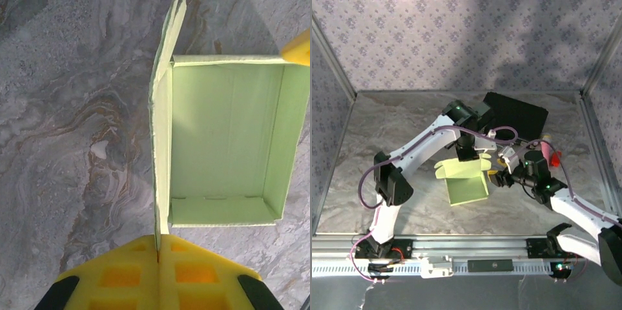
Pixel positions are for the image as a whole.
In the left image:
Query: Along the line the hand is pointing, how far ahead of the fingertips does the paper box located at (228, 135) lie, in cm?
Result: 16.7
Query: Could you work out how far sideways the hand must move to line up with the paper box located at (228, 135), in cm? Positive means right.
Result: 7.1
